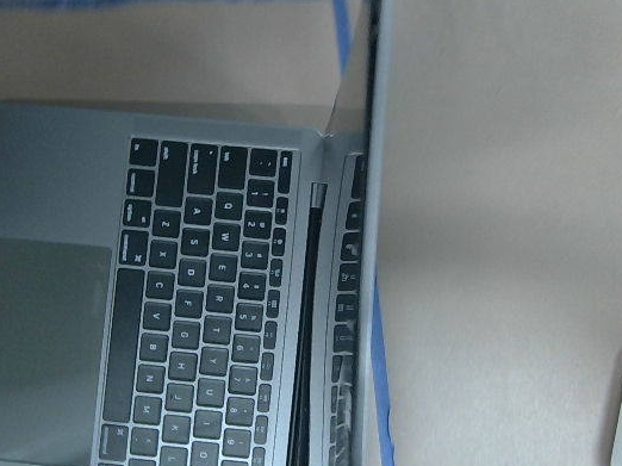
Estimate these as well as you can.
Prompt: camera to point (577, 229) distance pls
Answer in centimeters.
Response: Point (577, 229) sits about 39.1 cm away.

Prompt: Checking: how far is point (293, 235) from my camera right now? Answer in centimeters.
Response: It's roughly 33.8 cm from the lens.

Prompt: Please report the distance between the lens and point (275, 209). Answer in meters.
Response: 0.339 m.

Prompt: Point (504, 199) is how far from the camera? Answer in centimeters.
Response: Roughly 38.4 cm.

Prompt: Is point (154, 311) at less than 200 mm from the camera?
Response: No

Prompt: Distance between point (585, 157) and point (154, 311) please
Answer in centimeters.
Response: roughly 31.1 cm

